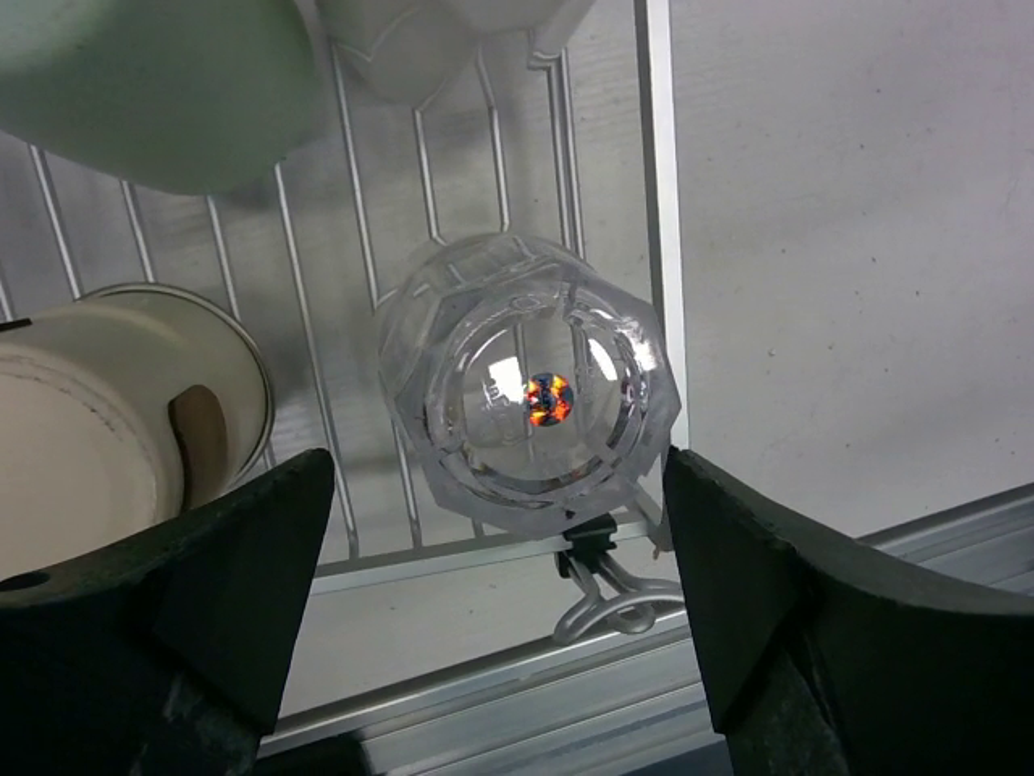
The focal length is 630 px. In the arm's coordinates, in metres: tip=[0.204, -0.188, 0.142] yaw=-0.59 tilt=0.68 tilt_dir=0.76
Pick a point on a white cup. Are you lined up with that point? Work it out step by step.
White cup: at (437, 33)
Spot straight below the gripper: (491, 494)
Offset right in the picture ~ -0.011 m
Offset up in the picture ~ 0.102 m
Picture right, in the arm's axes = (cos(yaw), sin(yaw)) = (cos(-0.59), sin(-0.59)) = (0.831, -0.556)
Picture up, in the arm's axes = (-sin(yaw), cos(yaw)) = (0.556, 0.831)
Move = offset right * picture right + offset up * picture up = -0.011 * (0.831, -0.556) + 0.102 * (0.556, 0.831) = (0.048, 0.091) m
Goal = tip + move = (0.204, -0.188) + (0.048, 0.091) = (0.252, -0.097) m
Length of the move = sqrt(0.048**2 + 0.091**2) = 0.103 m
Lined up (within 0.02 m)? 0.103 >= 0.02, so no
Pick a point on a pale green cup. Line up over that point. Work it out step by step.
Pale green cup: at (146, 81)
Spot straight below the gripper: (491, 494)
Offset right in the picture ~ -0.066 m
Offset up in the picture ~ 0.087 m
Picture right, in the arm's axes = (cos(yaw), sin(yaw)) = (cos(-0.59), sin(-0.59)) = (0.831, -0.556)
Picture up, in the arm's axes = (-sin(yaw), cos(yaw)) = (0.556, 0.831)
Move = offset right * picture right + offset up * picture up = -0.066 * (0.831, -0.556) + 0.087 * (0.556, 0.831) = (-0.006, 0.109) m
Goal = tip + move = (0.204, -0.188) + (-0.006, 0.109) = (0.198, -0.079) m
Length of the move = sqrt((-0.006)**2 + 0.109**2) = 0.109 m
Already lined up (within 0.02 m)? 0.109 >= 0.02, so no
